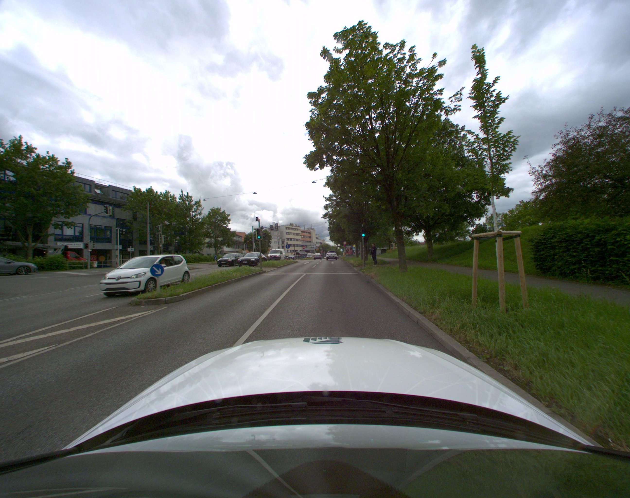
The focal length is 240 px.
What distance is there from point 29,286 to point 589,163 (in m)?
24.5

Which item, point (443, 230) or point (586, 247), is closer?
point (586, 247)

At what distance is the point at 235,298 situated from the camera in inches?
295

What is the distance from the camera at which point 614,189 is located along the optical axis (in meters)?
8.56

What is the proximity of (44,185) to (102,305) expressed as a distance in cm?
3598

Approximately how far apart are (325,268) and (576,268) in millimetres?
14639

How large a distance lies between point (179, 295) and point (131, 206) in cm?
4188

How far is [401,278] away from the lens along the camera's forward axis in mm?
9080

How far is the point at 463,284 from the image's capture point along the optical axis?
5778 mm

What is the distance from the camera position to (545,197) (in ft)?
33.4

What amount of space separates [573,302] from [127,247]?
53267 mm

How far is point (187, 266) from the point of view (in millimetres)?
11502

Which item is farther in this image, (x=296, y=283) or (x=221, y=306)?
(x=296, y=283)

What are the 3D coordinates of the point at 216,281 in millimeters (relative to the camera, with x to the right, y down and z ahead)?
(-4400, 1439, 10046)

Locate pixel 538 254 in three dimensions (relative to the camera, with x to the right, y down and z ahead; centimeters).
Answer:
(847, 28, 914)

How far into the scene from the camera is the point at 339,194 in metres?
12.2

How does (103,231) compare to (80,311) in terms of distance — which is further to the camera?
(103,231)

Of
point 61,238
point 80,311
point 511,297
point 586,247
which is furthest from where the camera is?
point 61,238

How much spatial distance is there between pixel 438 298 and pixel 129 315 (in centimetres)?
732

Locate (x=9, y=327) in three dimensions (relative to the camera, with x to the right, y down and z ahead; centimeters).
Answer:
(-686, 173, 521)

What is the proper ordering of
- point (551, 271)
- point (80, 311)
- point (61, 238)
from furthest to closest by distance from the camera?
point (61, 238), point (551, 271), point (80, 311)

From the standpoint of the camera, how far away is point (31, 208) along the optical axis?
25712 millimetres

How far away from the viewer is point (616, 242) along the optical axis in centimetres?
657
